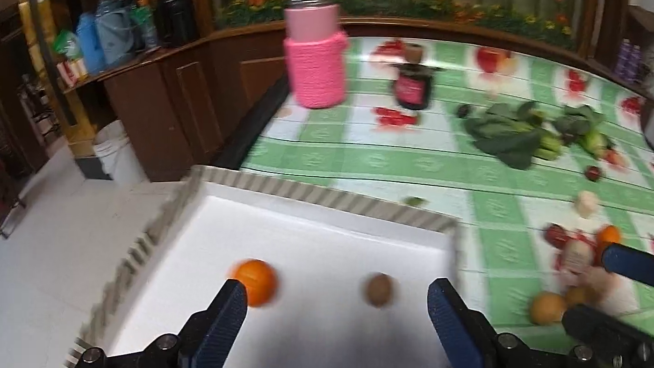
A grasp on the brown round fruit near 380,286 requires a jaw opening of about 2.0 cm.
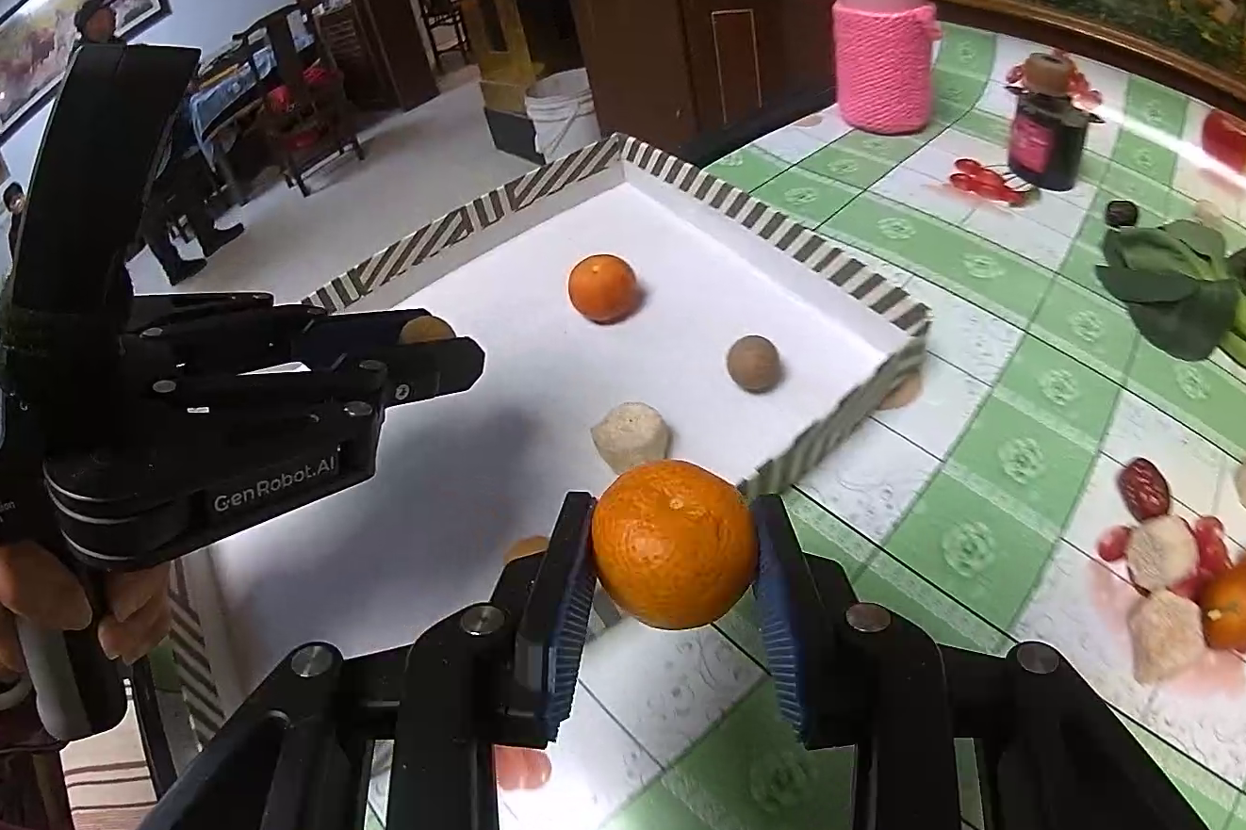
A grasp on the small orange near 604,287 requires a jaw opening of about 3.2 cm.
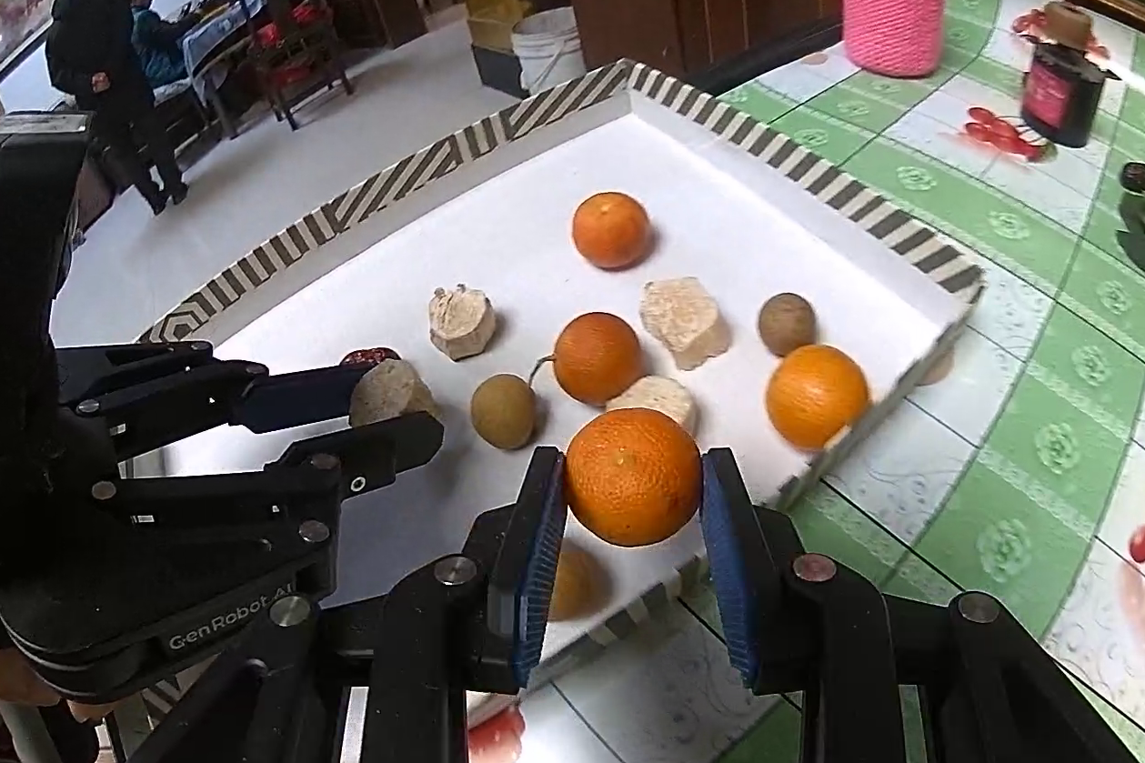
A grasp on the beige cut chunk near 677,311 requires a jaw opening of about 2.4 cm.
